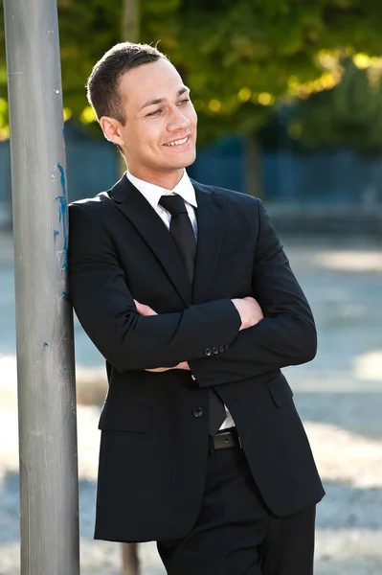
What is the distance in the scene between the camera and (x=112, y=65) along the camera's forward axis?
4.65 metres

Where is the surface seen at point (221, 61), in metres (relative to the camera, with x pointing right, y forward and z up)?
(0.25, 15.17, 1.85)

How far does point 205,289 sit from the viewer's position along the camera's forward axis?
4705 mm

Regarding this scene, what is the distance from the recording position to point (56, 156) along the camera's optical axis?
15.2 ft

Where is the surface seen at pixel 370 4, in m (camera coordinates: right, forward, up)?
(1.47, 15.17, 2.32)

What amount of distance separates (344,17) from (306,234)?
3622 cm

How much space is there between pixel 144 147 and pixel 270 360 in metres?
0.63

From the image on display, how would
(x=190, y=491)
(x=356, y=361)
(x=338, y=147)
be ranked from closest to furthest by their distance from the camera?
(x=190, y=491) → (x=356, y=361) → (x=338, y=147)

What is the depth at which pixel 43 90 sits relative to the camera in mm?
4576

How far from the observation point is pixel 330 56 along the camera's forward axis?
16.2 m

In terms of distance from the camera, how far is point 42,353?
463 cm

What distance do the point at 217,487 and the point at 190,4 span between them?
10.5 metres

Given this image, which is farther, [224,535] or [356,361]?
[356,361]

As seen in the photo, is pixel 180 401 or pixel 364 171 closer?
pixel 180 401

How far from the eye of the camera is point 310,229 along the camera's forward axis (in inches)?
2152

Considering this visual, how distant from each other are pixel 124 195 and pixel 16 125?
389mm

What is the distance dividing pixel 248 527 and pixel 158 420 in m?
0.35

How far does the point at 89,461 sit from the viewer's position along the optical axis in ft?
37.7

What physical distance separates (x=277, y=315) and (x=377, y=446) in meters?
7.42

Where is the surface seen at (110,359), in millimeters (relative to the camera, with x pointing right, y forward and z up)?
(-198, 4559, -178)

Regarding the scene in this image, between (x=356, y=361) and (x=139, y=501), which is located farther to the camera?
(x=356, y=361)

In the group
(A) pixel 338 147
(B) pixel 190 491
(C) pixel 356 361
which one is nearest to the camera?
(B) pixel 190 491

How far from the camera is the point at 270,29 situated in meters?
14.3
